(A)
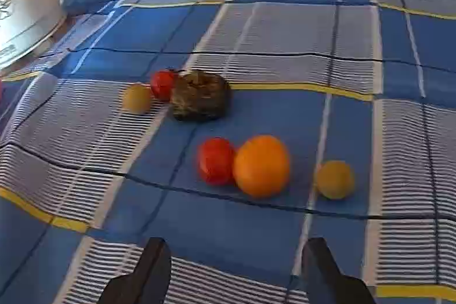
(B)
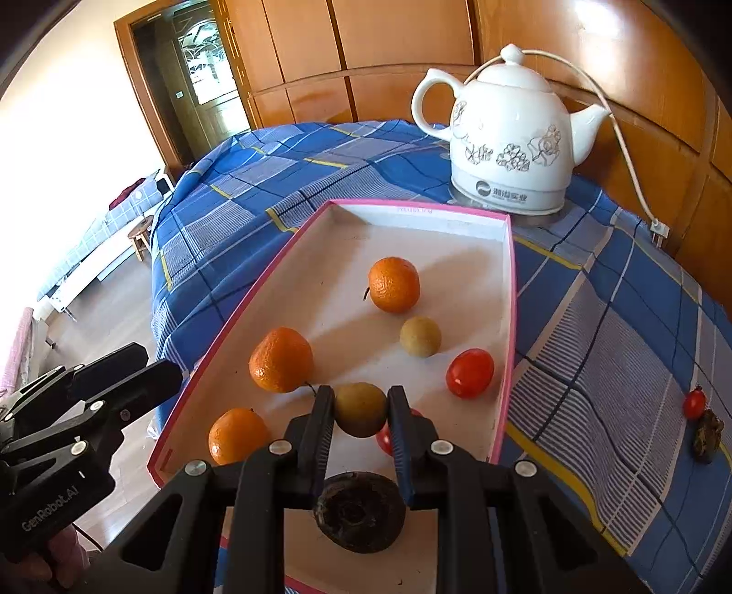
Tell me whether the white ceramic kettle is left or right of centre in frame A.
Left.
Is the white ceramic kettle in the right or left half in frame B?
Right.
